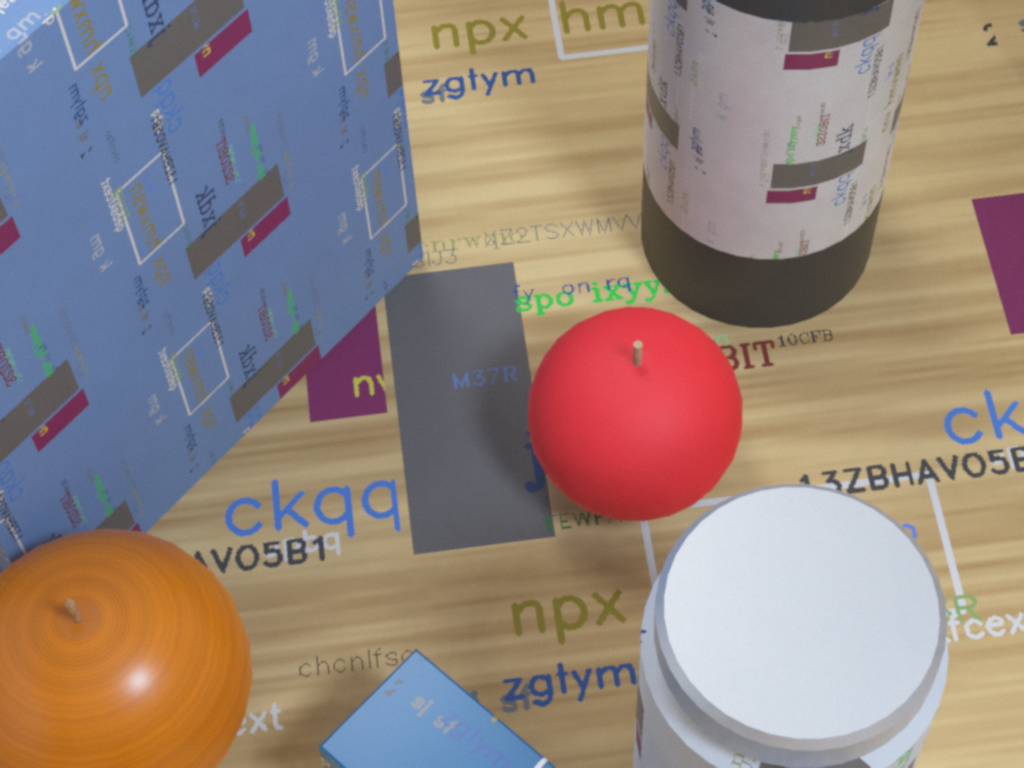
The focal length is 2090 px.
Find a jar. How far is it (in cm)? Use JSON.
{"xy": [791, 638], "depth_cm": 47.3}
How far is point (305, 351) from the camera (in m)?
0.657
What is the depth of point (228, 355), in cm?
61.7
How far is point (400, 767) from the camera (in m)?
0.554
